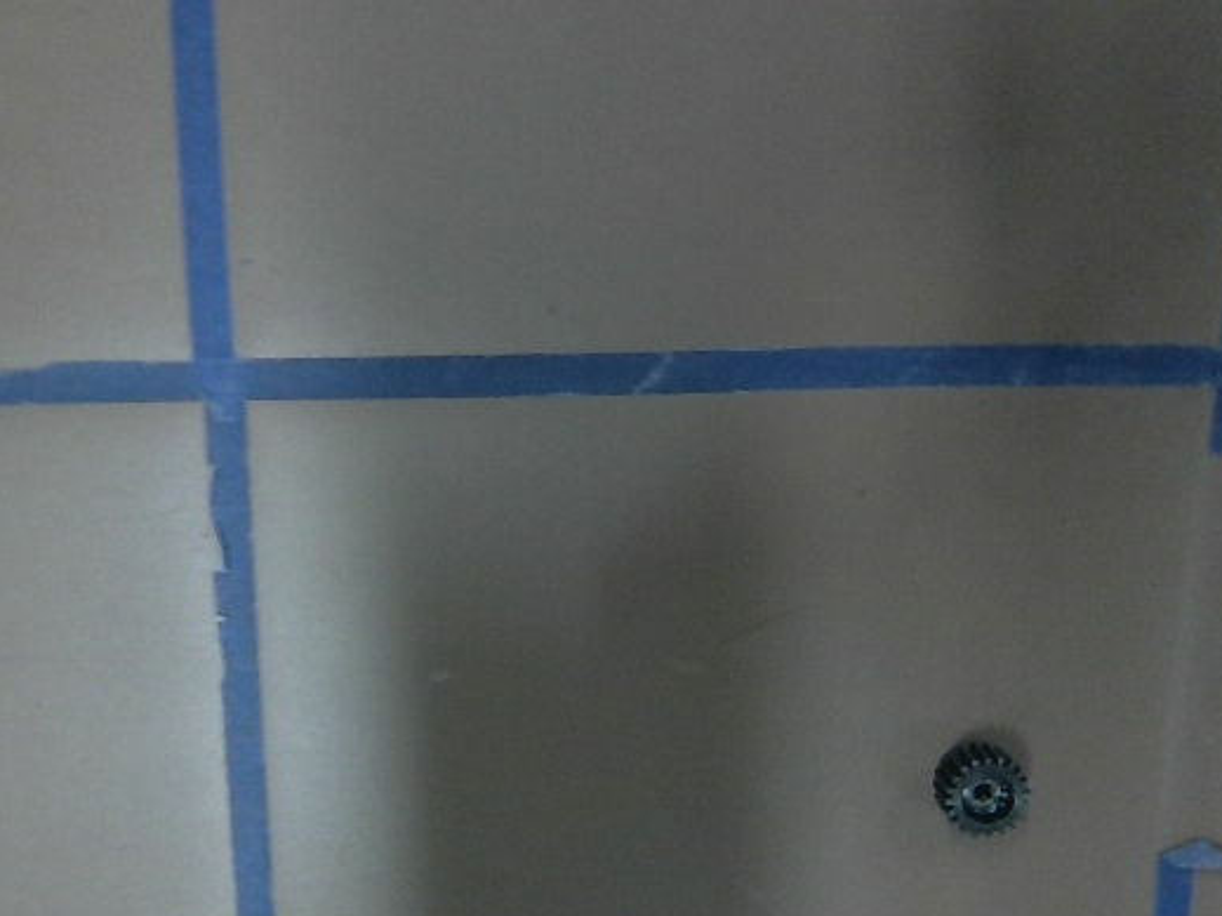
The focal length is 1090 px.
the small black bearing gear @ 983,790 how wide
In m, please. 0.026 m
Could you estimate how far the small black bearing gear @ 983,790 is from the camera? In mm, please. 279 mm
